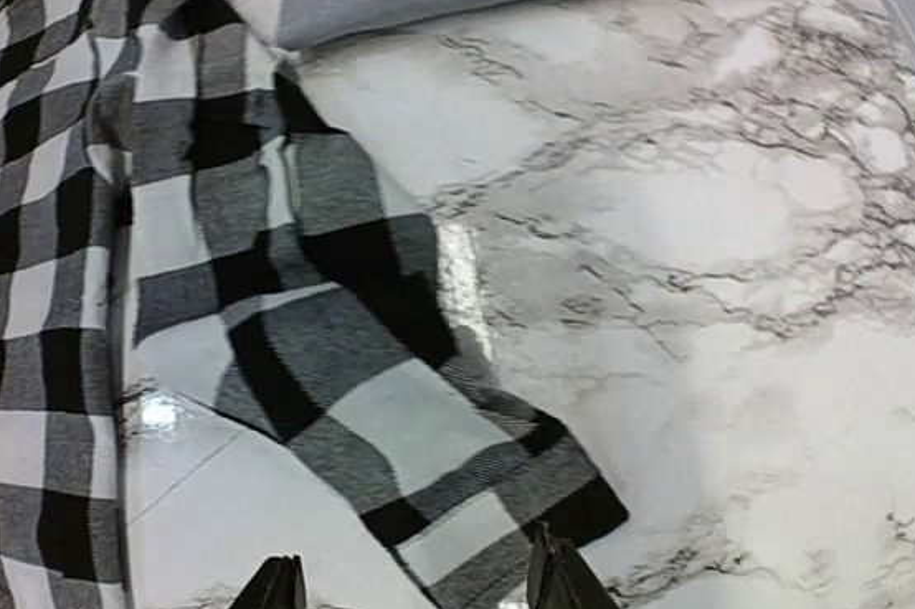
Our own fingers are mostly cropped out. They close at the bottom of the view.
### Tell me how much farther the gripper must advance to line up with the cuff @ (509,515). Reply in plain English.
The along-axis distance from the fingertips to the cuff @ (509,515) works out to 5.7 centimeters.

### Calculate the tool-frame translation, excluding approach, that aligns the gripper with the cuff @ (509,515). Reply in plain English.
The sideways and vertical offset from the gripper's axis to the cuff @ (509,515) is 3.4 centimeters to the right and 4.6 centimeters down.

